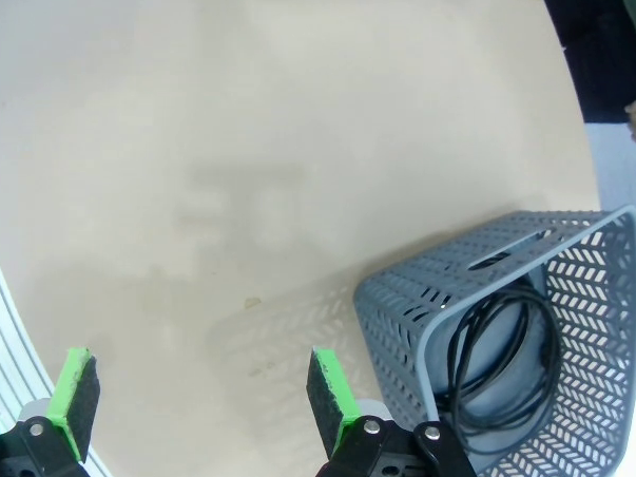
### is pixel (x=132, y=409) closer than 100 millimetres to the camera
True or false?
false

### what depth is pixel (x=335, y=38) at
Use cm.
28 centimetres

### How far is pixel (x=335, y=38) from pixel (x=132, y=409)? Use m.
0.34 metres

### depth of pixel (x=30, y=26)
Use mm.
205 millimetres

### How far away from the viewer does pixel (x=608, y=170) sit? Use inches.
47 inches

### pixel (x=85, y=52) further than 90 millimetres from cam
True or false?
true

